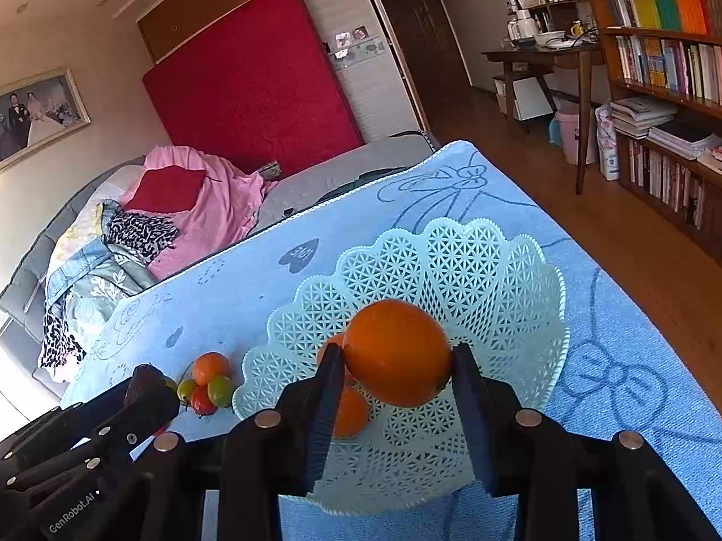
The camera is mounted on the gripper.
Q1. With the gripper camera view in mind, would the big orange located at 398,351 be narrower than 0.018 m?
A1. no

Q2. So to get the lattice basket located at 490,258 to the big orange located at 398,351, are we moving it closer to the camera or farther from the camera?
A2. closer

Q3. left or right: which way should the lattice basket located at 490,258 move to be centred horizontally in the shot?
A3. left

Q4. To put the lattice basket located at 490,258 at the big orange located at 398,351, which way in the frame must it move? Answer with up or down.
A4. down

